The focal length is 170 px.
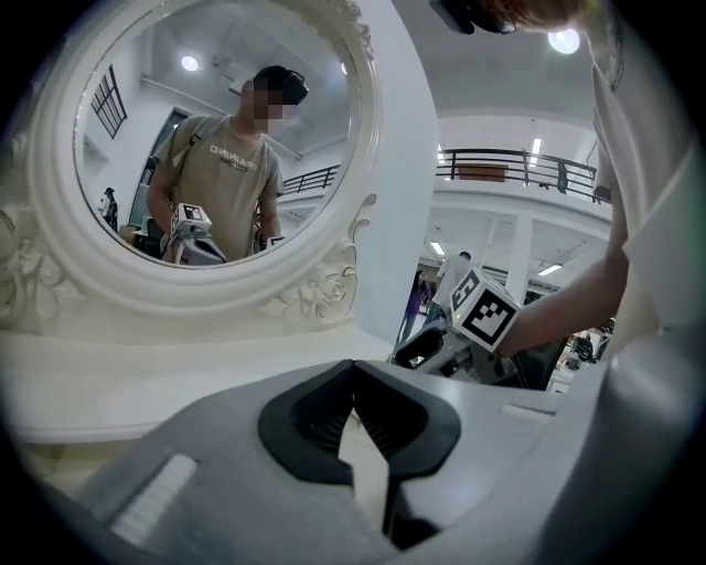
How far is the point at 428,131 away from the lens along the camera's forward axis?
0.647 meters

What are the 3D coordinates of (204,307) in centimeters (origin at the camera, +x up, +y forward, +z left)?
(-3.3, 16.0, 17.9)

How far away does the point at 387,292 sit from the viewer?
2.146 ft

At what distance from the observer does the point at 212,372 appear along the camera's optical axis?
0.140m

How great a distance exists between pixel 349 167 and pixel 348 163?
0.033ft

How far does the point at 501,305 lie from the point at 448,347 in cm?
9.0

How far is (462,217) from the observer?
113.50 inches

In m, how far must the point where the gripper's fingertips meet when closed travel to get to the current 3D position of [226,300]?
0.185

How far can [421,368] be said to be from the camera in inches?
8.43

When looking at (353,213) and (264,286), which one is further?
(353,213)

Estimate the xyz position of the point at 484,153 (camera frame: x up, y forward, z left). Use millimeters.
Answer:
(2585, 2382, -2692)

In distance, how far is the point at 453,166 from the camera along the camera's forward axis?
266.0 cm

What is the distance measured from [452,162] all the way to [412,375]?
4114 mm

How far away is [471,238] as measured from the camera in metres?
3.666

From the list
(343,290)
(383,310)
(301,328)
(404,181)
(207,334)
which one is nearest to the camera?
(207,334)

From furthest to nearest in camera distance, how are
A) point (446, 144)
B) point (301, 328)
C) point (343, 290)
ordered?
1. point (446, 144)
2. point (343, 290)
3. point (301, 328)

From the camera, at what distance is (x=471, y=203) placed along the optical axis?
7.868 ft

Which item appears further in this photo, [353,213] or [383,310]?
[383,310]

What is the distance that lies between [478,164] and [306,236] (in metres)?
4.000

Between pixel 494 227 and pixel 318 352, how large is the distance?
154.30 inches

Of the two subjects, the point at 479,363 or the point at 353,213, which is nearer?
the point at 479,363

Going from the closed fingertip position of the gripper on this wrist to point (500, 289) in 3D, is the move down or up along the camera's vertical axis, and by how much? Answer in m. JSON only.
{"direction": "up", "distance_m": 0.041}

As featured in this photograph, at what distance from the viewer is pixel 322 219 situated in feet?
0.954

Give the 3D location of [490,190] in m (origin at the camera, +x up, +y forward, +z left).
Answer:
(1.506, 2.129, -2.300)

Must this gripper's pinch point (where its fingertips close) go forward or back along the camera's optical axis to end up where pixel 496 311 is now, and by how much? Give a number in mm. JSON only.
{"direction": "forward", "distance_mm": 45}

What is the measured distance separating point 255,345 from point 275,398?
0.214 m

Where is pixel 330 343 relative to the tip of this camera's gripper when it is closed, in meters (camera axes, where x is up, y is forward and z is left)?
(-0.071, 0.200, 0.053)
